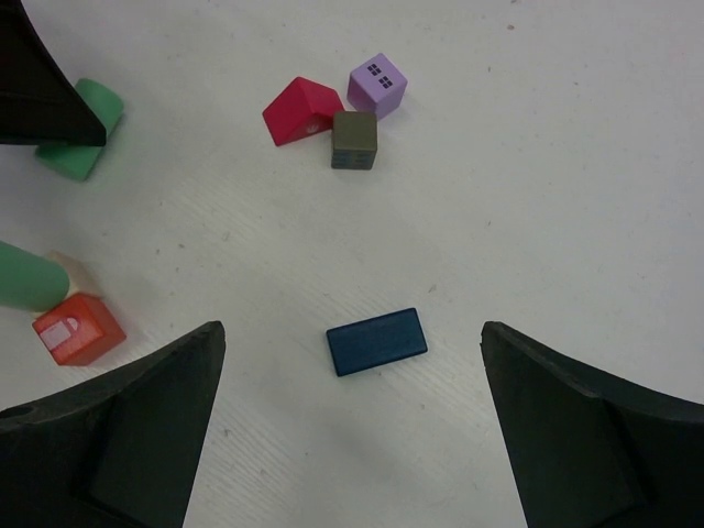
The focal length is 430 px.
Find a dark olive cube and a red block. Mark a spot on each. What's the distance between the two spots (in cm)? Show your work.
Dark olive cube: at (353, 127), depth ≈ 28.6 cm
Red block: at (301, 112), depth ≈ 28.9 cm
Difference across the image ≈ 3.6 cm
Depth difference = 28.9 - 28.6 = 0.3 cm
Straight-line distance = sqrt(difference across the image^2 + depth difference^2) = sqrt(3.6^2 + 0.3^2) = 3.6 cm
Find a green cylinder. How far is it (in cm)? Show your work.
Position in the image: (33, 281)
Edges: (25, 310), (36, 256)
Size in pixels = sqrt((36 - 25)^2 + (310 - 256)^2) = 55 px
Real size ≈ 2.9 cm
Distance from the camera = focal length * real size / size in pixels = 430 * 2.9 / 55 = 22.7 cm
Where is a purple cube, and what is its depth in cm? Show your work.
Position in the image: (377, 85)
Edges: (357, 68), (395, 108)
Size in pixels = sqrt((395 - 357)^2 + (108 - 68)^2) = 55 px
Real size ≈ 3.9 cm
Distance from the camera = focal length * real size / size in pixels = 430 * 3.9 / 55 = 30.5 cm
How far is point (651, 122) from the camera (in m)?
0.345
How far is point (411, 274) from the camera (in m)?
0.296
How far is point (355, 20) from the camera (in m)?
0.339
